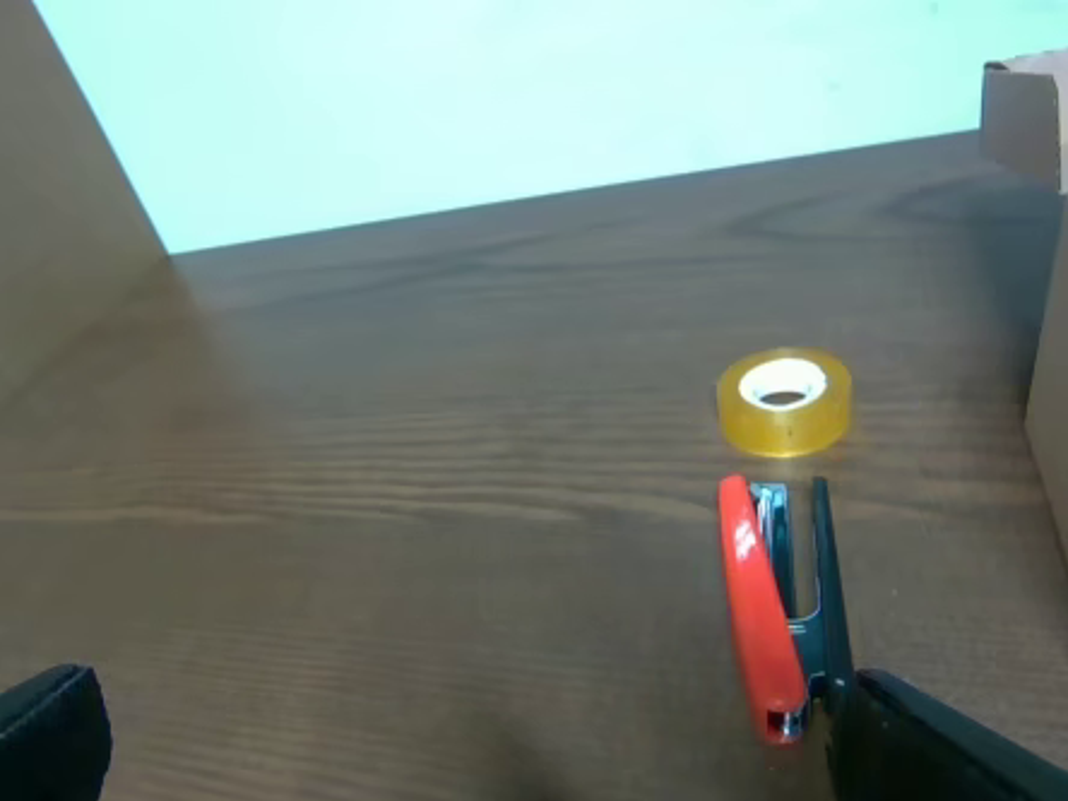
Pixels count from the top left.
**Question:** Find the true width of the tape roll seen at (785, 388). Use cm. Leave out the unit.
**Answer:** 5.3

**Question:** From where this photo was taken, how far away is the tape roll seen at (785, 388) (cm)? Leave out the unit.
**Answer:** 34.2

